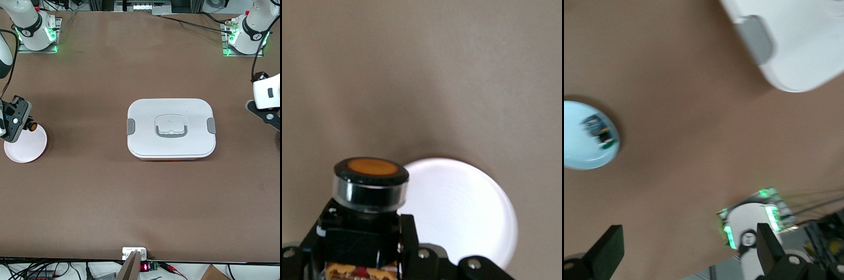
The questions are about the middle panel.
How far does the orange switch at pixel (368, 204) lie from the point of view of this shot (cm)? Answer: It's about 12.3cm away.
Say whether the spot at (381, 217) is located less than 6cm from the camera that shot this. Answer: no
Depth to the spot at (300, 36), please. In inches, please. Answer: Looks like 14.9in.
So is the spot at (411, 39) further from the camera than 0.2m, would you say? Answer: yes
